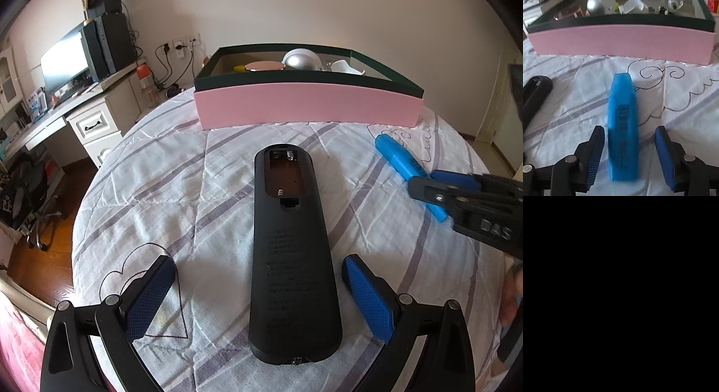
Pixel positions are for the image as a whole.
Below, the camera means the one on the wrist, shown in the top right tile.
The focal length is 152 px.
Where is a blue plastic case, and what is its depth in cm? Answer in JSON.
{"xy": [622, 127], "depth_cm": 11.5}
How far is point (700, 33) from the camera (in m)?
0.139
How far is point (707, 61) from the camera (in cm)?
16.3
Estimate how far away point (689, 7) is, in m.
0.276
